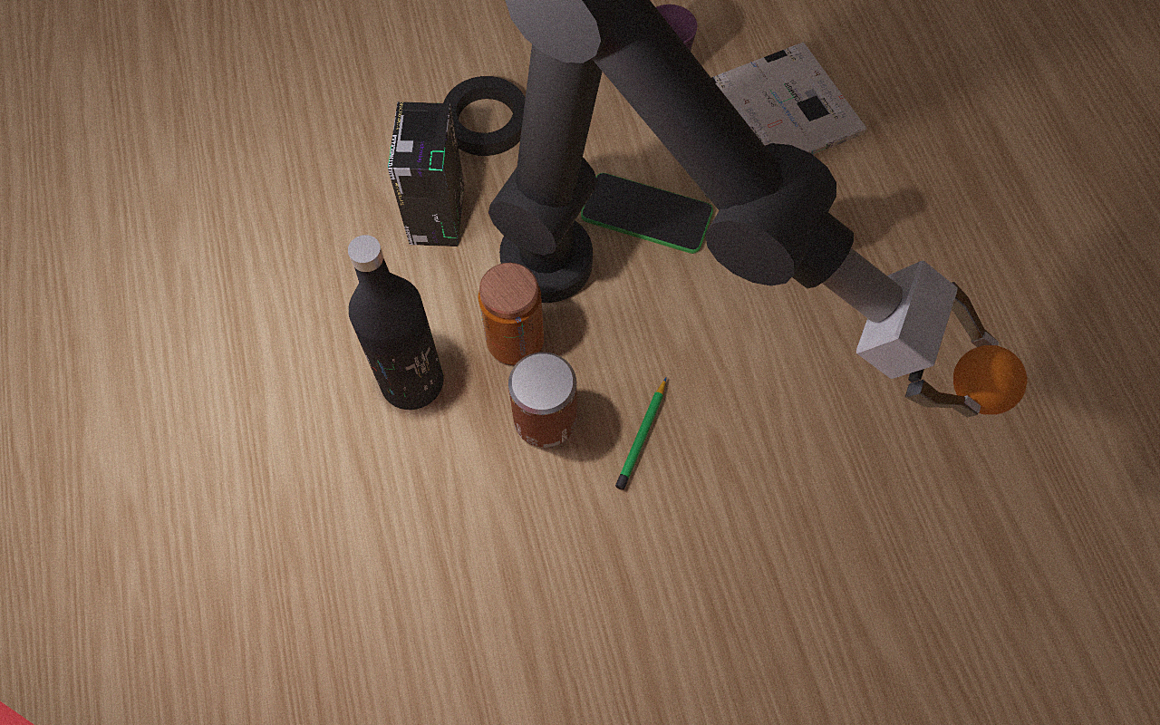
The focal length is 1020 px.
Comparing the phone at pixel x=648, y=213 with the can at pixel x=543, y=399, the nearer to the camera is the can.
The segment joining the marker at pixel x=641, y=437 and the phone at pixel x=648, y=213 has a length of 1.0 ft.
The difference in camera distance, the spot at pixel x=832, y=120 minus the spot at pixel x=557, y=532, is 0.7 ft.
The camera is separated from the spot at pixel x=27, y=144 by 4.5 ft.
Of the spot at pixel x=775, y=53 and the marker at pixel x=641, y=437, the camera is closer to the marker at pixel x=641, y=437.
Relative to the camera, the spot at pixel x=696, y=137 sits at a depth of 2.8 ft.
